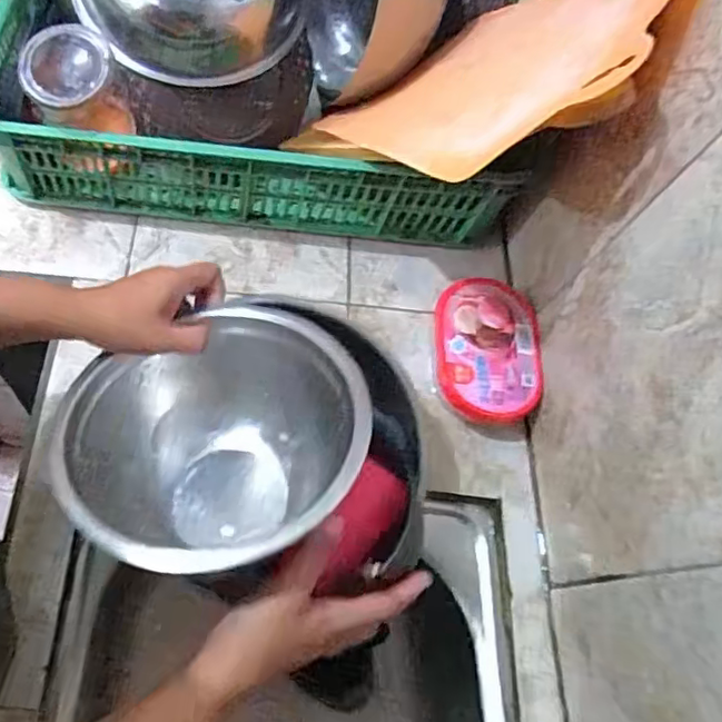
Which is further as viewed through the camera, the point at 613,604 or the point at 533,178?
the point at 533,178

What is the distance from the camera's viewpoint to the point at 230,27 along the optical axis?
0.597 metres

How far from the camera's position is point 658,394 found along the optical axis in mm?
515

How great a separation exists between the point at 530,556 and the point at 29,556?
17.99 inches

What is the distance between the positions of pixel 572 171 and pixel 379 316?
23.3 cm

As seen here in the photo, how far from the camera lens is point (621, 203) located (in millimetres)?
578

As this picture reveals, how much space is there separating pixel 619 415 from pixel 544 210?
0.229 meters

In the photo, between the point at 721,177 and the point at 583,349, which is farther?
the point at 583,349

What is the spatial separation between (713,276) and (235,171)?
409 millimetres

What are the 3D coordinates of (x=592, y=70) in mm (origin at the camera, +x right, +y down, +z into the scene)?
(155, -209, 472)

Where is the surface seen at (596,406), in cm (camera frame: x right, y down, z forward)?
(18.2, 2.9, 59.1)

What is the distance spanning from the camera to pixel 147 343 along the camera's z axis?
0.491 meters

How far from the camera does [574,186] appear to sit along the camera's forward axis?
2.126 feet

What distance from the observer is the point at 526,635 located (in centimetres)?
64.0

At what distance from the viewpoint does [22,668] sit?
517 mm

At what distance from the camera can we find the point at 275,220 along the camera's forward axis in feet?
2.365

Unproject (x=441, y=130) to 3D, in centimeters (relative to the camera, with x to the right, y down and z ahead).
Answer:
(6.0, -19.7, 53.7)

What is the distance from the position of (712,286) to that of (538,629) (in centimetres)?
33.7

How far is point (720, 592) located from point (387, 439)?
239 millimetres

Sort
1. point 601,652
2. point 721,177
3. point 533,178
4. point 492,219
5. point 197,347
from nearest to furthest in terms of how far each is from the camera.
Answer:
point 721,177, point 197,347, point 601,652, point 533,178, point 492,219

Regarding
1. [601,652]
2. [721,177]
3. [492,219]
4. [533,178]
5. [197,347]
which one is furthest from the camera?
[492,219]

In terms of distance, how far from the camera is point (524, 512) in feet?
2.228
